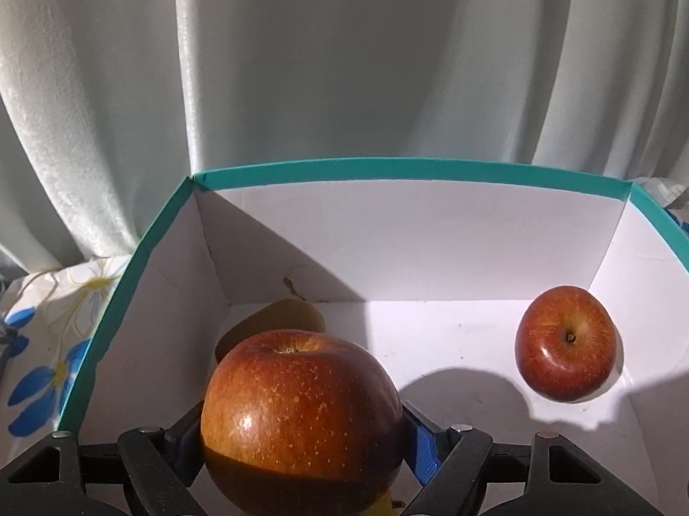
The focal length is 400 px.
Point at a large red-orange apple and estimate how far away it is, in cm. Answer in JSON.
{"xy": [300, 420], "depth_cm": 9.9}
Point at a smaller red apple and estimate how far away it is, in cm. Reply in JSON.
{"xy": [565, 343], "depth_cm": 18.0}
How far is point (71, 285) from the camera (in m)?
0.33
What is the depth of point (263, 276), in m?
0.27
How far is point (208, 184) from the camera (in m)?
0.21
